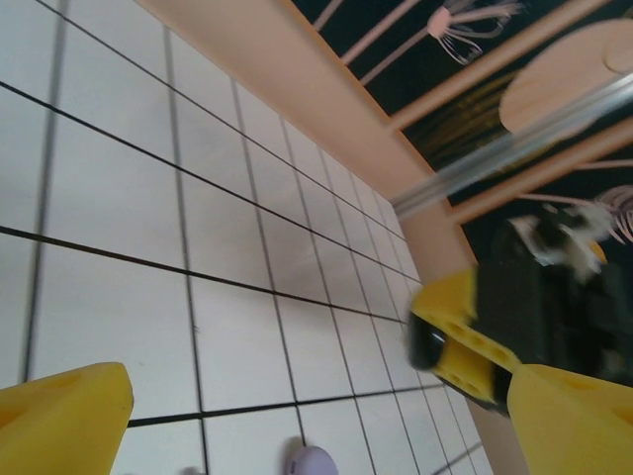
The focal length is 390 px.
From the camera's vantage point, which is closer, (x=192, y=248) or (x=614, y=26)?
(x=192, y=248)

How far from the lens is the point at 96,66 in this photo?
0.309 meters

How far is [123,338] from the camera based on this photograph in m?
0.227

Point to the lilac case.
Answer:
(315, 462)

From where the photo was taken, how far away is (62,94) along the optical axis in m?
0.270

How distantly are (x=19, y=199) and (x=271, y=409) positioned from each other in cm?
21.9

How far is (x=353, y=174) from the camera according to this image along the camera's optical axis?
2.454 ft

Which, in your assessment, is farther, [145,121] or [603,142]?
[603,142]

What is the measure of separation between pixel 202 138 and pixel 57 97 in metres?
0.137

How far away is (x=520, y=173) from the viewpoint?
82.2 cm

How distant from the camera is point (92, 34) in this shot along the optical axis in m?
0.323

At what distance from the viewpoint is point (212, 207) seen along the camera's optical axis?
13.83 inches

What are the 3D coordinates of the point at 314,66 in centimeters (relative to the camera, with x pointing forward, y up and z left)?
(55.8, 24.8, 0.1)

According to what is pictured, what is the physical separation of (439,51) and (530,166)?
370mm

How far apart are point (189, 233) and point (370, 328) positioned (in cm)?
28.7

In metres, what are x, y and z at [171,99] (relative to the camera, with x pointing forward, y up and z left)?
(0.373, 0.134, 0.137)

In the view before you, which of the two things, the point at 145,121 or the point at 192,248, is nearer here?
the point at 192,248

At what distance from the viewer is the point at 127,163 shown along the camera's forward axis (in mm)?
291
